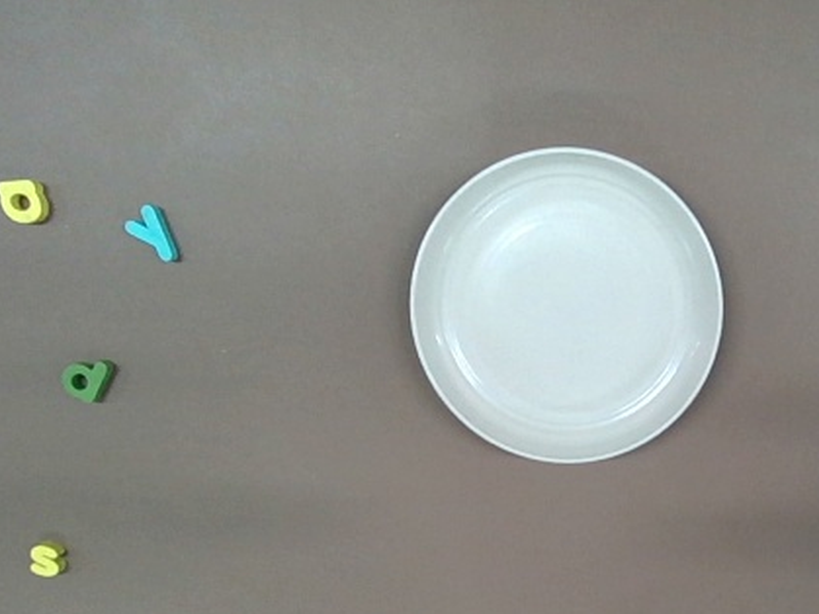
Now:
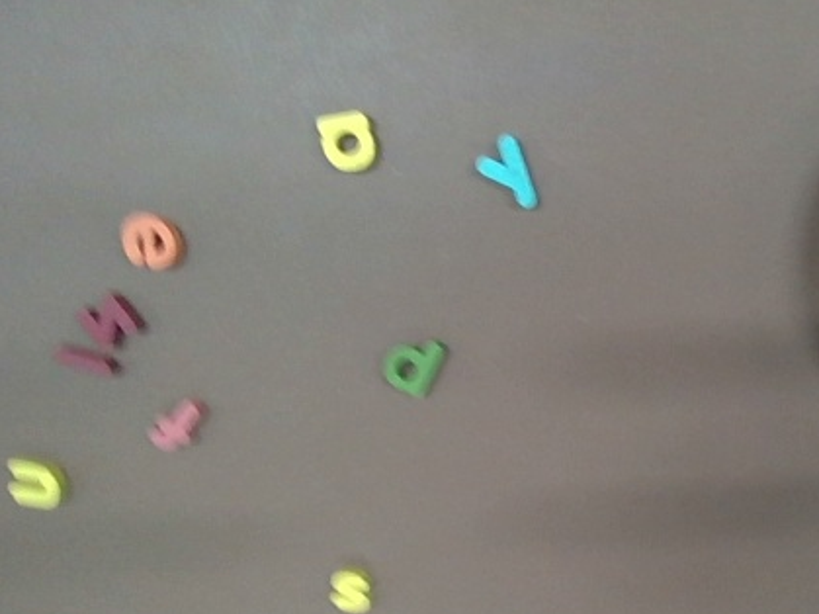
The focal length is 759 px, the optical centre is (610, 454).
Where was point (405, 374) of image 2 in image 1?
[78, 385]
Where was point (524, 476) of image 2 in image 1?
[183, 474]
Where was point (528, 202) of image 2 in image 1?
[168, 257]
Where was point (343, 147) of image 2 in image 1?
[17, 205]
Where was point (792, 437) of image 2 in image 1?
[401, 457]
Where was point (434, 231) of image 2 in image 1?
[98, 274]
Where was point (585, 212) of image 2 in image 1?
[216, 267]
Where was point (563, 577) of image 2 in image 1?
[222, 561]
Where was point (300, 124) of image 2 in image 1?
out of view
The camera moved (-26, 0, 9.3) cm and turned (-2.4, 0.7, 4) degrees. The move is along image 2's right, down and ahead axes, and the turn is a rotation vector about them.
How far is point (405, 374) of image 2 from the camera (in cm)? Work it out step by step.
In image 1: (78, 385)
Lens distortion: small
Without the rotation = (78, 385) rotated by (2.4, -0.7, -4) degrees = (57, 390)
Parallax in x = 57 - 405 = -348 px
Pixels from centre = 57 - 610 = -553 px
Depth = (focal length × move right - pixels from centre × move ahead) / parallax = (759 × (-26) - (-553) × 9.3) / (-348) = (-19734 - (-5142.9)) / (-348) = -14591.1 / (-348) = 41.9 cm
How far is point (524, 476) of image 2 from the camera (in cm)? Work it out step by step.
In image 1: (183, 474)
Lens distortion: small
Without the rotation = (183, 474) rotated by (2.4, -0.7, -4) degrees = (173, 472)
Parallax in x = 173 - 524 = -351 px
Pixels from centre = 173 - 610 = -437 px
Depth = (focal length × move right - pixels from centre × move ahead) / parallax = (759 × (-26) - (-437) × 9.3) / (-351) = (-19734 - (-4064.1)) / (-351) = -15669.9 / (-351) = 44.6 cm
